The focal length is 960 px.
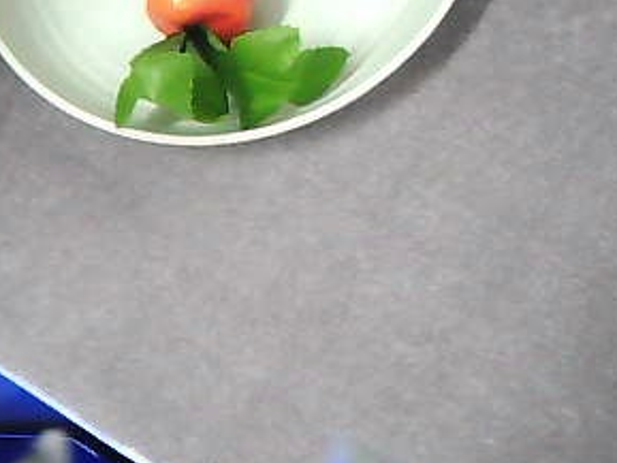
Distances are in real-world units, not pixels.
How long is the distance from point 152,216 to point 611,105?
168 millimetres

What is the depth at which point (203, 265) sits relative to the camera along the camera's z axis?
1.145 feet

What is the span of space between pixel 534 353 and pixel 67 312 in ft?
0.54

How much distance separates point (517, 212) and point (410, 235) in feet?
0.12

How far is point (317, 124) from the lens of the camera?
36.3cm

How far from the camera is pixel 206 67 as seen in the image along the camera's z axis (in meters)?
0.34

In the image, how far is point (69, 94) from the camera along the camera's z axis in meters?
0.35

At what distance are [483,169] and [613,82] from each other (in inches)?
2.15

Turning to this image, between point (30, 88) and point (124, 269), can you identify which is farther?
point (30, 88)

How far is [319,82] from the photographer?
34.3 centimetres

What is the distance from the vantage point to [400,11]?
1.189 feet

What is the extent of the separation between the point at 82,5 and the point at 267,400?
0.17 meters

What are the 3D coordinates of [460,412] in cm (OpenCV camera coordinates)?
(5.1, 6.1, 32.8)

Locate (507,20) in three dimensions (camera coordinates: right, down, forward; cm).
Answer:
(7.2, -7.7, 36.9)

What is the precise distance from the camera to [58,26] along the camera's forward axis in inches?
14.64

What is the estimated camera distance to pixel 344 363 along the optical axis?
33.5cm

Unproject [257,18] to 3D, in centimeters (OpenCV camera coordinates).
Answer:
(-2.0, -8.2, 37.6)

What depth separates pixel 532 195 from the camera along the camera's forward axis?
34.8 centimetres

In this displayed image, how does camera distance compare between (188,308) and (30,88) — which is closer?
(188,308)

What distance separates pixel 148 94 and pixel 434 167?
0.346ft
